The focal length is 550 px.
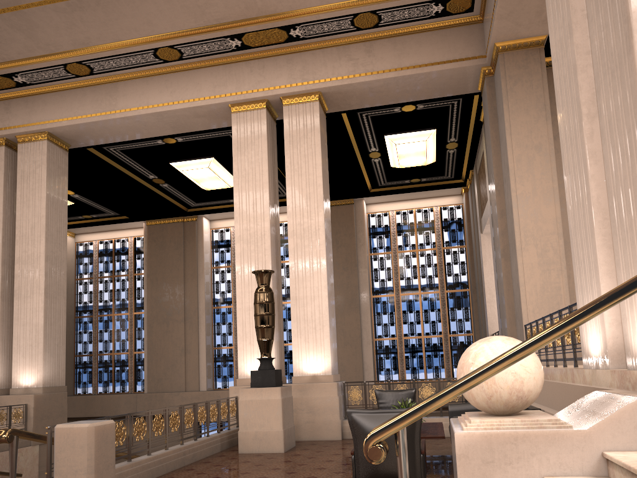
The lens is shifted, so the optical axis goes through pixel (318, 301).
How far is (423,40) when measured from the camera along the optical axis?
9821mm

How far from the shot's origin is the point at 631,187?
3.20 metres

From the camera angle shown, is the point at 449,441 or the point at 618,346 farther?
the point at 449,441

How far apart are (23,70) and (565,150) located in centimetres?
1043

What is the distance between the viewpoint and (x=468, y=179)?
15487mm

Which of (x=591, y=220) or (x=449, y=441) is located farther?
(x=449, y=441)

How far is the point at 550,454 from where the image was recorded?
285 cm

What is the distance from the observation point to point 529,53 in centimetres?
886

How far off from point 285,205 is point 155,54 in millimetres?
7290

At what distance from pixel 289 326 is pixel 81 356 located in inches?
293

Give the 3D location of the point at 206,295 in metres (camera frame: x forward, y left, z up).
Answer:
(17.72, 3.63, 0.19)

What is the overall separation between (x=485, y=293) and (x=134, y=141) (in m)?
9.11

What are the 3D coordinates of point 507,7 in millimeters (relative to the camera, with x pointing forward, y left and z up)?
(8074, -2791, 4331)

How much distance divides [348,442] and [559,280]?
416 centimetres

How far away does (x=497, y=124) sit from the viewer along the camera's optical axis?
9.55m

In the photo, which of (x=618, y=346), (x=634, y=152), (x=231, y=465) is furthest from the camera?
(x=231, y=465)

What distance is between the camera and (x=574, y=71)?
4.17m

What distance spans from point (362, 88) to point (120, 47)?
4.52m

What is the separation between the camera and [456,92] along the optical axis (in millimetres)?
10526

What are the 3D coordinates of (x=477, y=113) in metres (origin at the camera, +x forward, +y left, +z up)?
(11.56, -3.35, 3.97)

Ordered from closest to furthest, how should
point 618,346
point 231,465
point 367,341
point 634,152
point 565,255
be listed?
point 634,152 → point 618,346 → point 231,465 → point 565,255 → point 367,341

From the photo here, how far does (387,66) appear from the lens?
9.90 meters

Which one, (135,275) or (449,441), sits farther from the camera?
(135,275)
